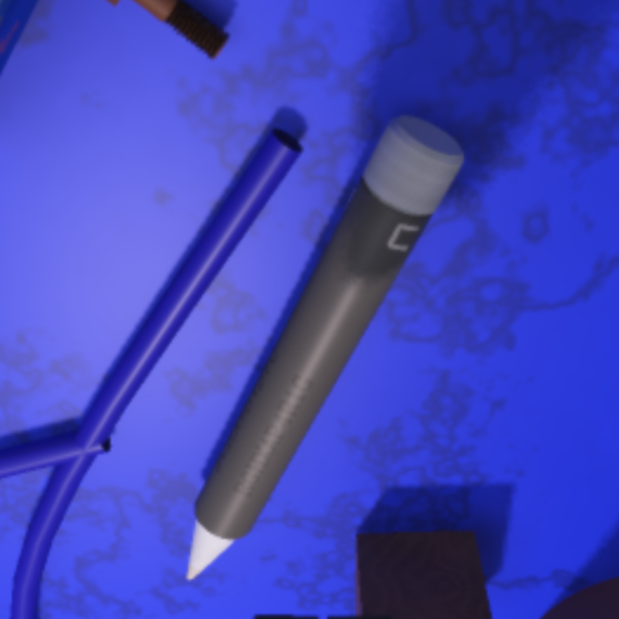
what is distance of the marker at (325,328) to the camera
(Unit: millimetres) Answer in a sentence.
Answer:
The depth of the marker at (325,328) is 167 mm.
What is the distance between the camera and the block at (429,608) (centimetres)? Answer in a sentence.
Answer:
The range from the camera to the block at (429,608) is 19.5 cm.
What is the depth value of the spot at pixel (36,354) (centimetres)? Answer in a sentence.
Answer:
From the viewpoint of this photo, the spot at pixel (36,354) is 18.6 cm away.
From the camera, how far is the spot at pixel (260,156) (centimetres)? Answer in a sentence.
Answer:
The spot at pixel (260,156) is at a depth of 15.8 cm.
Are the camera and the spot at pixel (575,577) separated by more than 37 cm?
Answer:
Nope
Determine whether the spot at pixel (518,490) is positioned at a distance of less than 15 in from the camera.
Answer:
Yep
